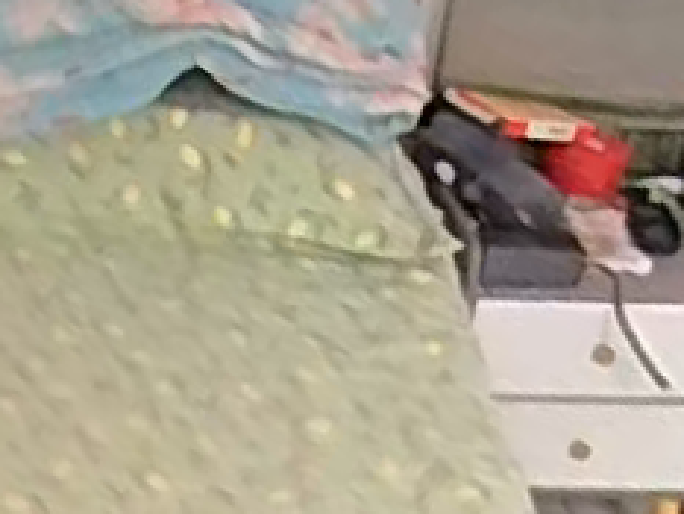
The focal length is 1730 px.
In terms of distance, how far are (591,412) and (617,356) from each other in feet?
0.27

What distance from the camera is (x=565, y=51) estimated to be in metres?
2.26

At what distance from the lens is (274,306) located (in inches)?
68.48

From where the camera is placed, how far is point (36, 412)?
58.84 inches

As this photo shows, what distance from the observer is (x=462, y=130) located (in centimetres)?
218.3

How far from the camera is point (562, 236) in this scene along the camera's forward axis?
212.1 centimetres

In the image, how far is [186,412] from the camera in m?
1.53

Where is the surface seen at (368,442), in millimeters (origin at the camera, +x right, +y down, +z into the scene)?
(23, 164, 1552)

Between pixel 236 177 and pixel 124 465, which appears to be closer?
pixel 124 465

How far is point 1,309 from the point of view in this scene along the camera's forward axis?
5.351ft

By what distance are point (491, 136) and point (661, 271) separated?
26.0cm

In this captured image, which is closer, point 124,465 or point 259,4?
point 124,465

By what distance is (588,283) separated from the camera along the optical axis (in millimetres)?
2099

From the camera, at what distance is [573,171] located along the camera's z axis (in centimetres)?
220.5

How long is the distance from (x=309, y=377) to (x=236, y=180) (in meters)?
0.26

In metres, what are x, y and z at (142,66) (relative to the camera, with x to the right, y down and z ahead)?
(-0.198, -0.191, 1.716)

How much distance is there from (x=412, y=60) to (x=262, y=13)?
0.518 feet

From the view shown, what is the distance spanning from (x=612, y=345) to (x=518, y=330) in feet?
0.36

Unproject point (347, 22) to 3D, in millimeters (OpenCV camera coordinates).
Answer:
(6, -238, 1758)

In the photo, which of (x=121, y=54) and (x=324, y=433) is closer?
(x=324, y=433)

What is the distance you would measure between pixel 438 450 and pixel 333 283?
307mm
